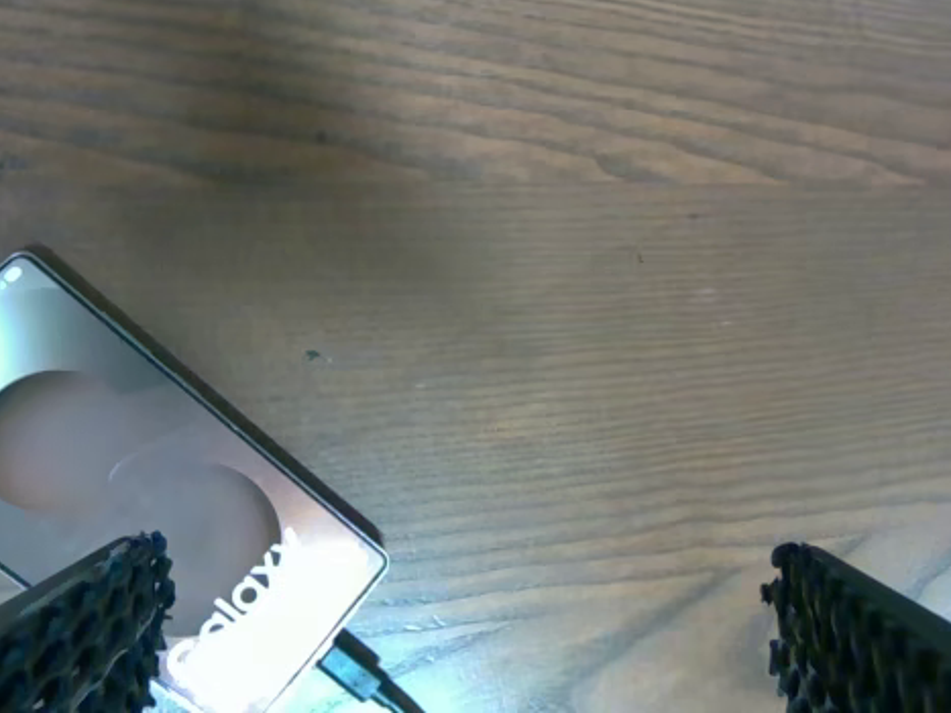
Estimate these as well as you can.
Tell me the sideways distance I'd have to cover to line up with the phone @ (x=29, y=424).
Answer: 14.4 centimetres to the left
How far must I push the gripper forward so the fingertips line up with the phone?
Answer: 10.5 centimetres
